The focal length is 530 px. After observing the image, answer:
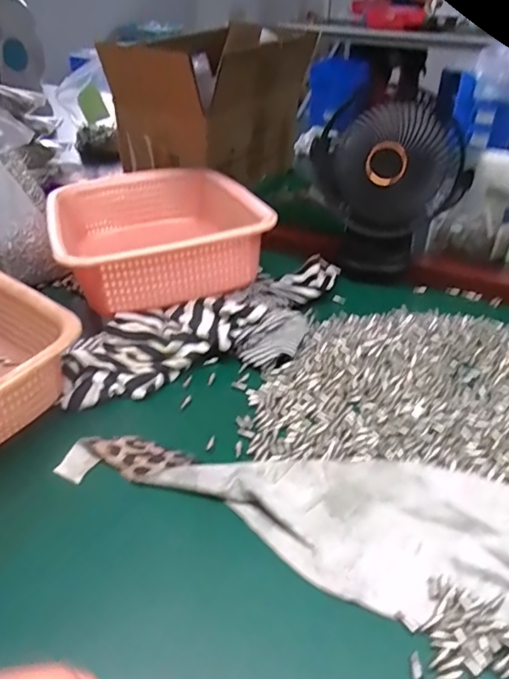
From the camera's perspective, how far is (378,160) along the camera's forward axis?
54.6 cm

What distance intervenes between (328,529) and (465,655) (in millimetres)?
104

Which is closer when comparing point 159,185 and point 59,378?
point 59,378

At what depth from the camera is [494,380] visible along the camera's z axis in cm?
48.2

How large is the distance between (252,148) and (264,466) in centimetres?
59.4

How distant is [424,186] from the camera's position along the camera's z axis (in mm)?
586

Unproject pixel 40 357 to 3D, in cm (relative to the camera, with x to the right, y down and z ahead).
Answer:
(-15.4, 1.3, 38.0)

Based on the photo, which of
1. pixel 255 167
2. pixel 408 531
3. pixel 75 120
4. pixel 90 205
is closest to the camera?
pixel 408 531

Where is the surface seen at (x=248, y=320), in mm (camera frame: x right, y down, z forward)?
(-6, -18, 513)

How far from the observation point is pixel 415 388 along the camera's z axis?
18.02 inches

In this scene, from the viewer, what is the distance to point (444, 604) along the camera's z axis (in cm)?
31.1

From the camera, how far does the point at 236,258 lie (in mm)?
523

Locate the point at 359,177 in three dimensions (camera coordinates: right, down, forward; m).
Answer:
(0.116, -0.180, 0.590)

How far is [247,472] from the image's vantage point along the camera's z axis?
15.12 inches

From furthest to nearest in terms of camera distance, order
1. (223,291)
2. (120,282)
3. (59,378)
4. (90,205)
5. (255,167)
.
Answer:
(255,167), (90,205), (223,291), (120,282), (59,378)

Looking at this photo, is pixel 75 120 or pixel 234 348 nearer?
pixel 234 348

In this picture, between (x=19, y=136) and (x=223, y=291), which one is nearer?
(x=223, y=291)

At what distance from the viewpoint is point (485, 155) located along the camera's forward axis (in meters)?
1.02

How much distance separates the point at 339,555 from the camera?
340 millimetres

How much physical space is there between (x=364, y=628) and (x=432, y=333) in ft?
0.91

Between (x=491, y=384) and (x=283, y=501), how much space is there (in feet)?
0.76

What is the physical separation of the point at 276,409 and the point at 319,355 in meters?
0.08

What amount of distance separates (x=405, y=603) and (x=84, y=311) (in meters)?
0.48
